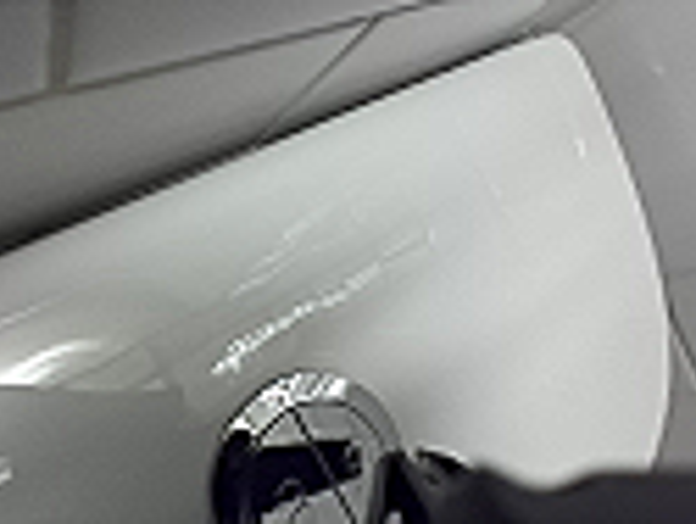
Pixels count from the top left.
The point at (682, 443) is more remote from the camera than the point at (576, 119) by 3 in.
